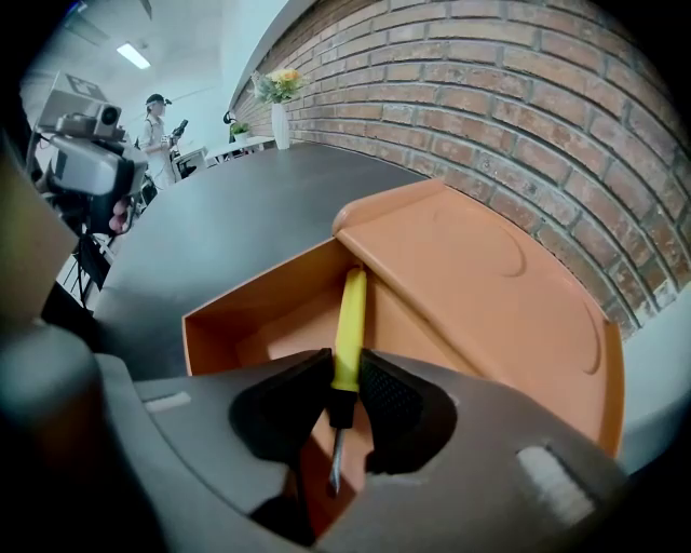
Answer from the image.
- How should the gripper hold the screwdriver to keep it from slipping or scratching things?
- Grip it firmly by its handle and keep the metal tip pointed away from people and delicate surfaces.
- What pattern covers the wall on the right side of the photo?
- Rows of reddish-brown bricks
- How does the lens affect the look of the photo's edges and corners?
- The wide-angle lens bends straight lines into curves and leaves the corners dark.
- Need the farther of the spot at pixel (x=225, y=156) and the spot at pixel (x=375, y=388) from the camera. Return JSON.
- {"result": "spot at pixel (x=225, y=156)"}
